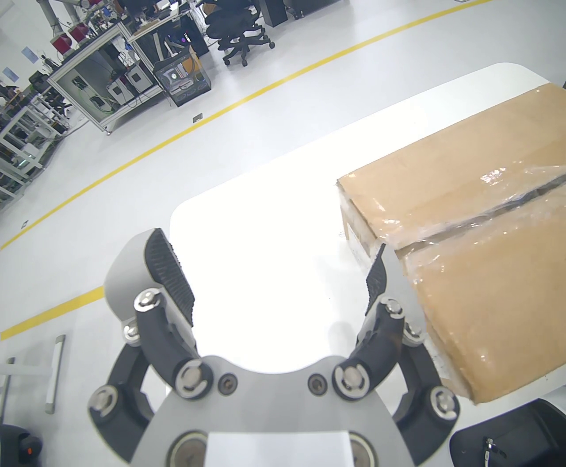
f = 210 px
the point at x=260, y=238 camera depth: 46 cm
farther of the point at x=297, y=98 and the point at x=223, y=28: the point at x=223, y=28
distance from camera to the point at x=297, y=112: 165 cm
farther-by the point at x=309, y=153 vs the point at x=415, y=187: 32 cm
the point at x=356, y=366 depth from viewpoint: 6 cm
